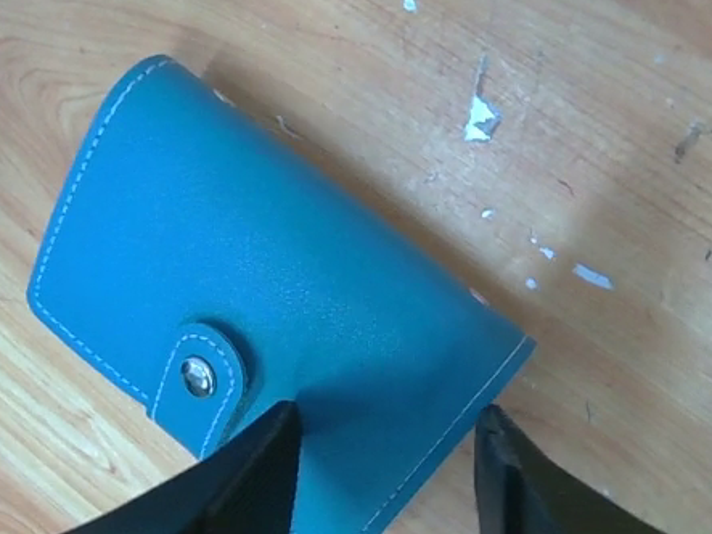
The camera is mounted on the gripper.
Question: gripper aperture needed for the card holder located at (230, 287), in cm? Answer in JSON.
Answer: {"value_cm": 6.7}

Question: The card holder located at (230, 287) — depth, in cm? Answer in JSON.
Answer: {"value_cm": 14.6}

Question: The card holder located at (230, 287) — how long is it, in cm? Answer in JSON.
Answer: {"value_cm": 10.2}

